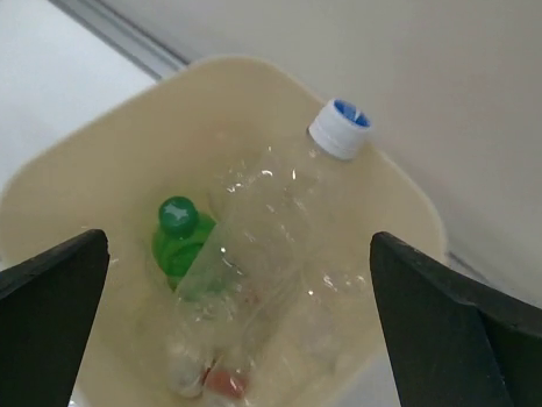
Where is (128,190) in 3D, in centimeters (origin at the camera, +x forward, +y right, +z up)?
(33.2, -10.5, 1.0)

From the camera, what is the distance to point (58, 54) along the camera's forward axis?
633 mm

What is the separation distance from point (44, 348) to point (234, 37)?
482mm

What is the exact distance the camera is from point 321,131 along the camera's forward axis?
26.8 cm

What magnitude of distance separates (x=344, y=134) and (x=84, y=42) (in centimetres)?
53.8

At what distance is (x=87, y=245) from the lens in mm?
131

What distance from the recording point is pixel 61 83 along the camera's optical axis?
610 mm

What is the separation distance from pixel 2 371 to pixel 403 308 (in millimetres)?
92

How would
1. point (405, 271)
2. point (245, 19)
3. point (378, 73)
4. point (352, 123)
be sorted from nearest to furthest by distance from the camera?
point (405, 271) → point (352, 123) → point (378, 73) → point (245, 19)

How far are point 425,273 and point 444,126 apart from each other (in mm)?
335

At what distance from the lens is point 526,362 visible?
6.6 centimetres

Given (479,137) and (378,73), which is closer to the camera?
(479,137)

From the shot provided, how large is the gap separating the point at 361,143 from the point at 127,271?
244mm

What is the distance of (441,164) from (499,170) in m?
0.057

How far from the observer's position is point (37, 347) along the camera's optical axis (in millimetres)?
103

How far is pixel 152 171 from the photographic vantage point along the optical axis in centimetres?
33.6

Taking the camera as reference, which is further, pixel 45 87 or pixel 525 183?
pixel 45 87

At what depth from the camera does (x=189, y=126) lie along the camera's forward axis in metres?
0.326

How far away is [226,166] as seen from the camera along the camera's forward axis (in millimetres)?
376

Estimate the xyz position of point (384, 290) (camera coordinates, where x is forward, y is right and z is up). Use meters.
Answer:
(0.135, 0.033, -0.025)

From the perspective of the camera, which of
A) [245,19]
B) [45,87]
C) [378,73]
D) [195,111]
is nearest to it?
[195,111]

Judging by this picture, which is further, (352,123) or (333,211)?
(333,211)

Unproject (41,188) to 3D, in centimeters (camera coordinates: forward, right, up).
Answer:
(26.9, -13.8, 0.9)
